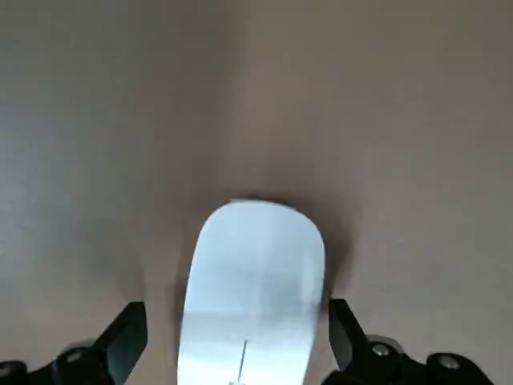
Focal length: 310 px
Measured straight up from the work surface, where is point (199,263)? around 0.016 m
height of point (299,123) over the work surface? around 0.000 m
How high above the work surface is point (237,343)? around 0.019 m
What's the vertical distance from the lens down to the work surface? around 0.142 m
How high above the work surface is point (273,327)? around 0.018 m
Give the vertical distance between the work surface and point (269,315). around 0.018 m
